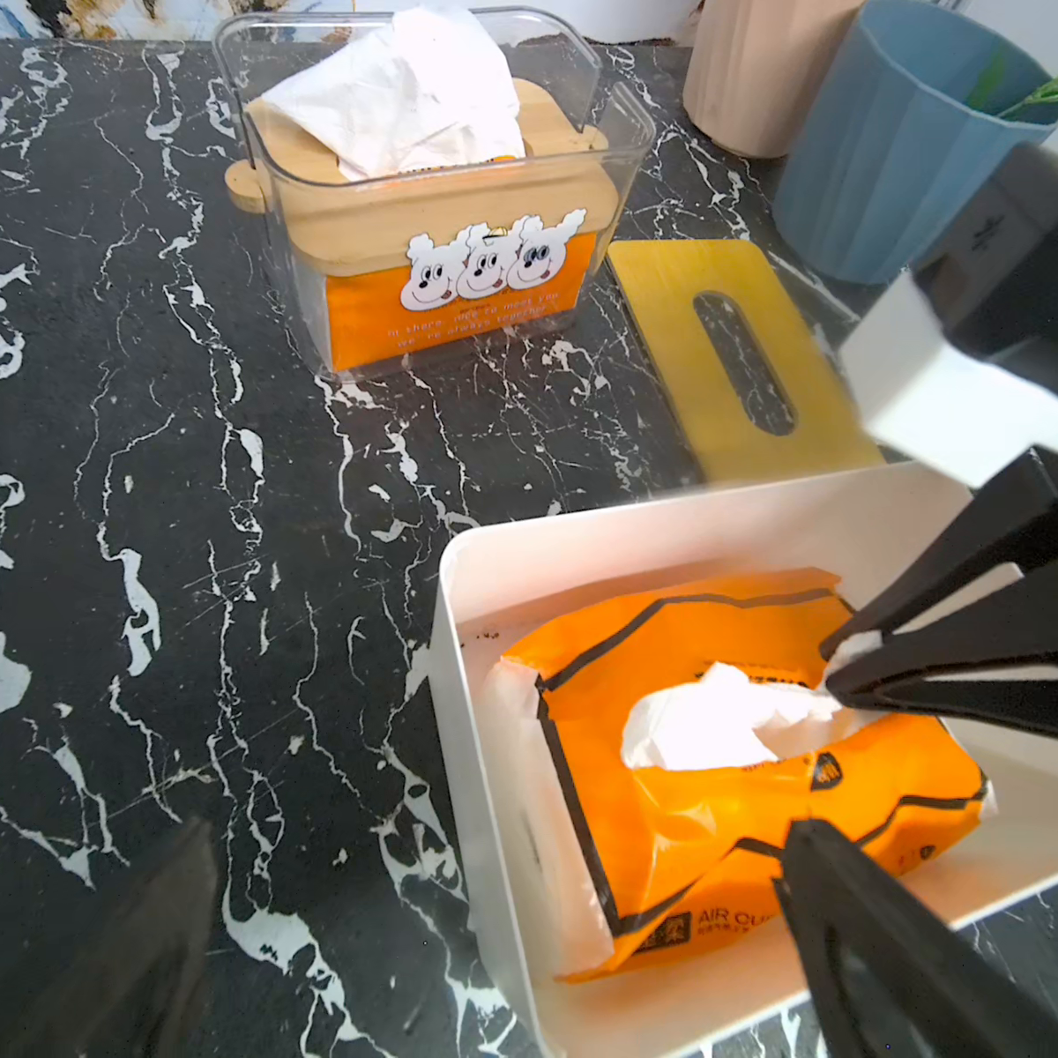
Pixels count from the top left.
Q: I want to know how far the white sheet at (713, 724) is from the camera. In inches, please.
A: 6.5 inches
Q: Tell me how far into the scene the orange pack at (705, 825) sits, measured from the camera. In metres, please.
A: 0.157 metres
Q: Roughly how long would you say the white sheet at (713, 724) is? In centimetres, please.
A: 6.4 centimetres
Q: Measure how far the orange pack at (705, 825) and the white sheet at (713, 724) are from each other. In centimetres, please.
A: 2.4 centimetres
